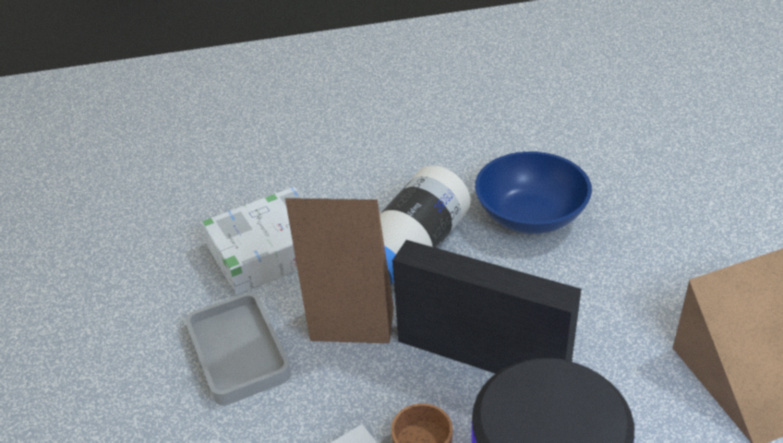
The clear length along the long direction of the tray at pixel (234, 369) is 0.073 meters.
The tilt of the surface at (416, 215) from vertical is 66°.
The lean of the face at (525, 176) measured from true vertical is 40°.
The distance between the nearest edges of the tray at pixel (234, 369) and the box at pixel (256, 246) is 0.012 meters.
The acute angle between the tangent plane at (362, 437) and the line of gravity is 90°.
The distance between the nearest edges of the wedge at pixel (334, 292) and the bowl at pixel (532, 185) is 0.101 meters.
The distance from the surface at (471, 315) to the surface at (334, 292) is 0.088 meters.
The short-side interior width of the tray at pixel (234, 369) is 0.046 meters.
